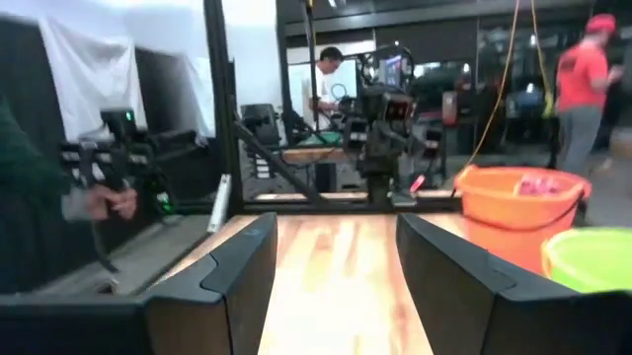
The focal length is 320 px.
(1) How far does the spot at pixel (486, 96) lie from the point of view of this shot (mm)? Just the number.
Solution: 4094
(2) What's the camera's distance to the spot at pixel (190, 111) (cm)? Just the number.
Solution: 376.1
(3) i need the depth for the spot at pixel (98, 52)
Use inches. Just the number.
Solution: 110.7
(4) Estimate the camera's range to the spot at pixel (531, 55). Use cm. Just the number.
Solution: 392.8
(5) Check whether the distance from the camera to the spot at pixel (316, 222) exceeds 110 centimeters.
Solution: No.
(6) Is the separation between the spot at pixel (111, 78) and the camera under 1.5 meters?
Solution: No.
